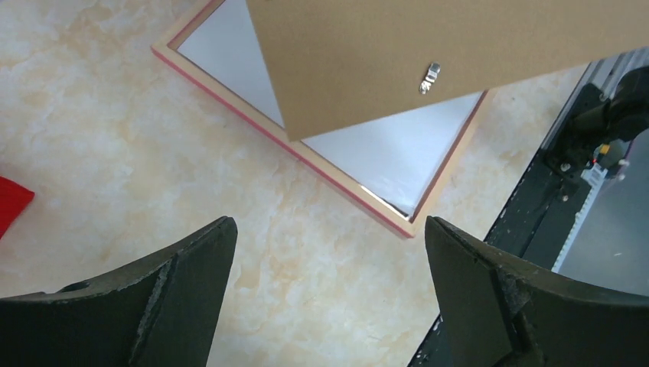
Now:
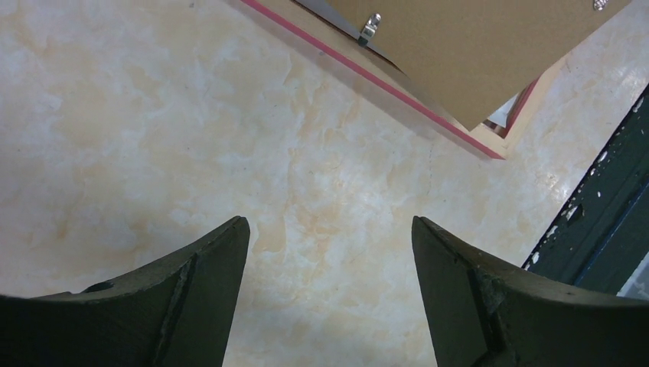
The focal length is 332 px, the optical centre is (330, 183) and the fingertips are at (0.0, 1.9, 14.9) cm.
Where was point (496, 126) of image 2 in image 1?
[407, 215]
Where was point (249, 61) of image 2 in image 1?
[253, 160]
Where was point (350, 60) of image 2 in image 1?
[316, 166]
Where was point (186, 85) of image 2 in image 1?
[212, 170]
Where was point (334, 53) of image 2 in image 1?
[305, 161]
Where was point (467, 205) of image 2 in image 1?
[391, 269]
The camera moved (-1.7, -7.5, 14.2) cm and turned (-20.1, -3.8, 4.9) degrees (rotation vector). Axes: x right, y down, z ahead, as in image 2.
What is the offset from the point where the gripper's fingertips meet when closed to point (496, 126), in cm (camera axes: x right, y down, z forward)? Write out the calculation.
In image 1: (407, 215)
Lens distortion: small
Without the rotation = (407, 215) rotated by (20.1, 3.8, -4.9) degrees = (431, 88)
Parallax in x = 431 - 496 = -65 px
Pixels from centre = 431 - 330 = 101 px
Depth = (focal length × move right - pixels from centre × move ahead) / parallax = (332 × (-1.7) - 101 × 14.2) / (-65) = (-564.4 - 1434.2) / (-65) = -1998.6 / (-65) = 30.7 cm
Right of the camera ≈ 15.6 cm
Down from the camera ≈ -5.3 cm
From the fingertips = (right, down, depth) - fingertips = (15.6, -5.3, 30.7) - (0.0, 1.9, 14.9) = (15.6, -7.2, 15.8) cm
Would the fingertips close on that exact spot? no
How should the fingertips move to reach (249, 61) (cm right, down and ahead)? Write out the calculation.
In image 1: (253, 160)
Lens distortion: small
Without the rotation = (253, 160) rotated by (20.1, 3.8, -4.9) degrees = (263, 43)
Parallax in y = 43 - 61 = -18 px
Pixels from centre = 43 - 183 = -140 px
Depth = (focal length × move down - pixels from centre × move ahead) / parallax = (332 × (-7.5) - (-140) × 14.2) / (-18) = (-2490 - (-1988)) / (-18) = -502 / (-18) = 27.9 cm
Right of the camera = (x - centre x) × depth / focal length = (249 - 330) × 27.9 / 332 = -6.8 cm
Down from the camera = (y - centre y) × depth / focal length = (61 - 183) × 27.9 / 332 = -10.3 cm
From the fingertips = (right, down, depth) - fingertips = (-6.8, -10.3, 27.9) - (0.0, 1.9, 14.9) = (-6.8, -12.2, 13.0) cm
Would the fingertips close on that exact spot? no
